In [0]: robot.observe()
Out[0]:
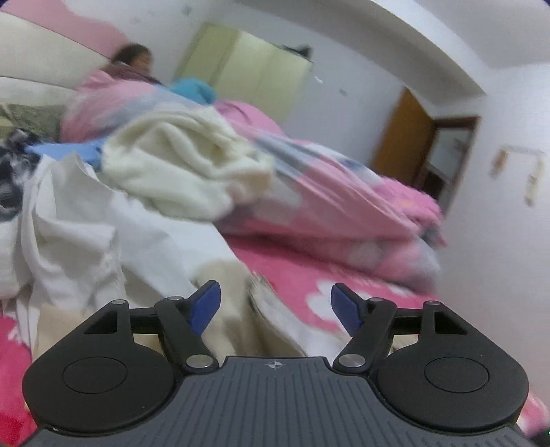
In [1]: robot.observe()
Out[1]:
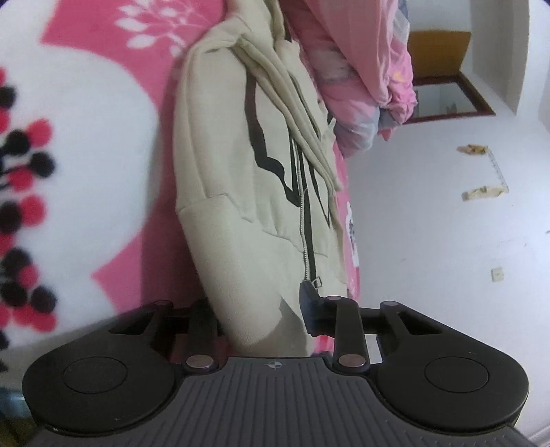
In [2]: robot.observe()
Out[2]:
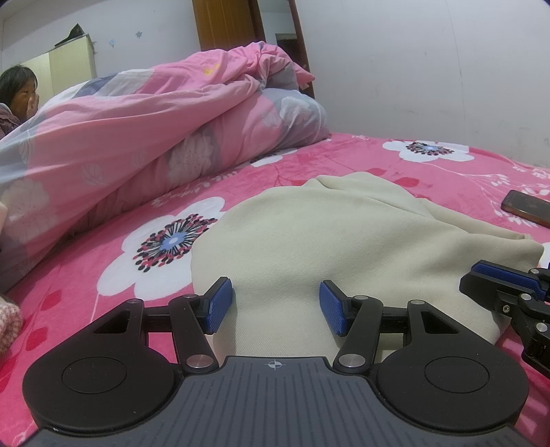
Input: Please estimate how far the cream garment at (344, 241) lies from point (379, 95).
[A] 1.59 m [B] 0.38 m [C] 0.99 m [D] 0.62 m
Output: A
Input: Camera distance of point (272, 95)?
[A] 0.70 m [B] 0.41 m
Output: A
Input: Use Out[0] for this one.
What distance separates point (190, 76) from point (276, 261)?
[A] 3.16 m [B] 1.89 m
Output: B
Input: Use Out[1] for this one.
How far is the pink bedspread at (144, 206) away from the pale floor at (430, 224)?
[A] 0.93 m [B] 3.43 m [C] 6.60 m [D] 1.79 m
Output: D
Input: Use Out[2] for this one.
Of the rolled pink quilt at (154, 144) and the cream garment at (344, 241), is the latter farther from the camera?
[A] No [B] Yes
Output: A
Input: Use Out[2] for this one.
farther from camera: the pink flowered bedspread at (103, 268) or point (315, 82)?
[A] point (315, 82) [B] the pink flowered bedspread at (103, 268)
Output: A
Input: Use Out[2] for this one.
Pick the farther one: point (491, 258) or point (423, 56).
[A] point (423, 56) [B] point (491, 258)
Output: A
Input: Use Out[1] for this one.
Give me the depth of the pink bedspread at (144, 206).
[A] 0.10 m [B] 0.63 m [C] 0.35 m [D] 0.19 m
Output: A
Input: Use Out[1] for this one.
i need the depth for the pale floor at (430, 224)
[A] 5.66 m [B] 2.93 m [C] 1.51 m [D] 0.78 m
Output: C
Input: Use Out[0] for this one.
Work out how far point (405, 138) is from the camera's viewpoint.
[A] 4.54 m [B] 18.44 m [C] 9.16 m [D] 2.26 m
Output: D
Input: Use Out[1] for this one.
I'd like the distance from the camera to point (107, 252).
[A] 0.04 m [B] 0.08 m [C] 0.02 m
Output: B
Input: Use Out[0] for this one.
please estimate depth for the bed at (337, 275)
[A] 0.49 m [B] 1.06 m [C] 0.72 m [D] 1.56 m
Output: C
